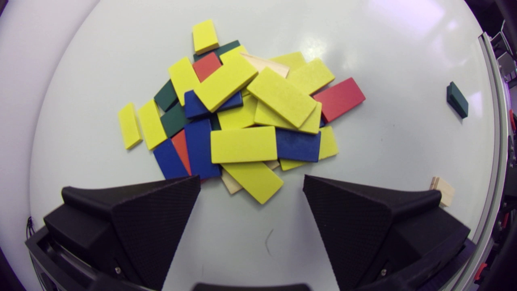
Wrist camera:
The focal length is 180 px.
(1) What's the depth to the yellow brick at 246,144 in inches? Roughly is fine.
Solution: Depth: 5 inches.
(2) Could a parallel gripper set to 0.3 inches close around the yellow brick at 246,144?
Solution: no
